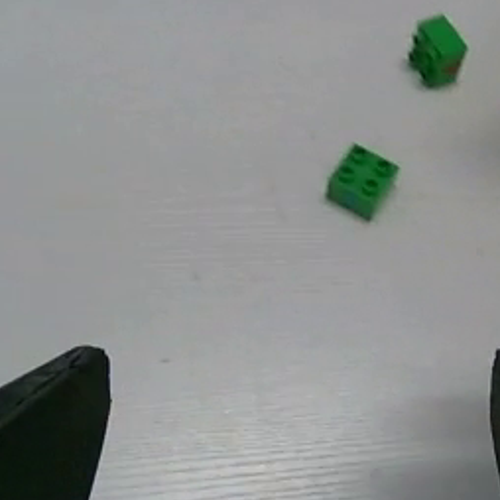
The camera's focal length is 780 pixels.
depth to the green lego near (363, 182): 0.449m.
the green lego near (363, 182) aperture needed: 0.032m.
